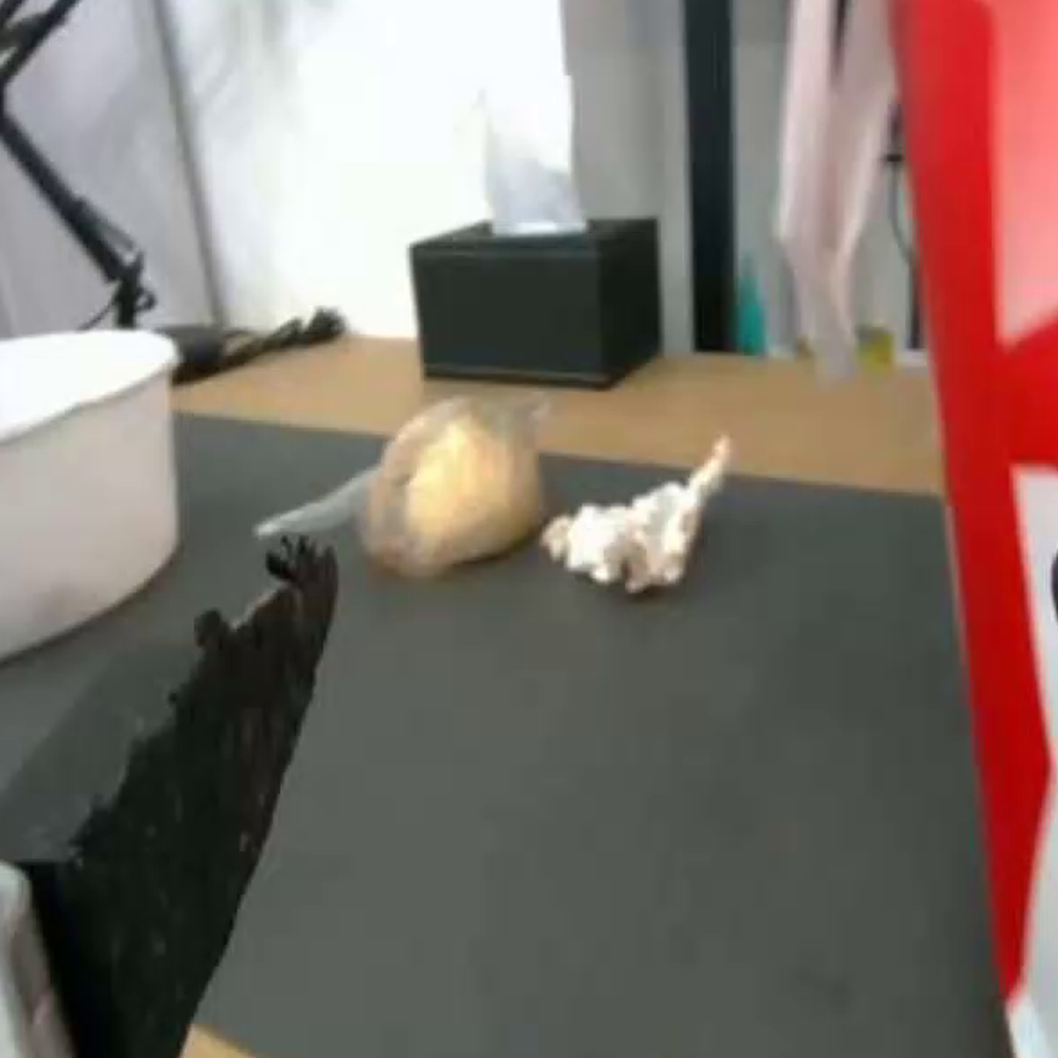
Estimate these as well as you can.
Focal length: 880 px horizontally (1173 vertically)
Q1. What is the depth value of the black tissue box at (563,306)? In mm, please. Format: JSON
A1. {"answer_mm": 756}

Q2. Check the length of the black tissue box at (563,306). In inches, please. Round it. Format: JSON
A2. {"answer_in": 9}

